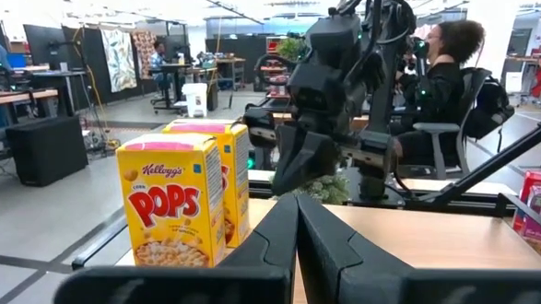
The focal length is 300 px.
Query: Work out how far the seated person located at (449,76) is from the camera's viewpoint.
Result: approx. 159 centimeters
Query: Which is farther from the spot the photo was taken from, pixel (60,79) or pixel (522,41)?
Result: pixel (522,41)
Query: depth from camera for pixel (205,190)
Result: approx. 23 centimeters
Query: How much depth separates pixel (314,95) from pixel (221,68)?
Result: approx. 482 centimeters
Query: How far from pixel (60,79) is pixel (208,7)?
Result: approx. 244 centimeters
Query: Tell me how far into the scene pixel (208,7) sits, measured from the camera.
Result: approx. 472 centimeters
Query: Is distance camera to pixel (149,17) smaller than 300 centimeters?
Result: no
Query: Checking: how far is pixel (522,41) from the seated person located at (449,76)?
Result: approx. 421 centimeters
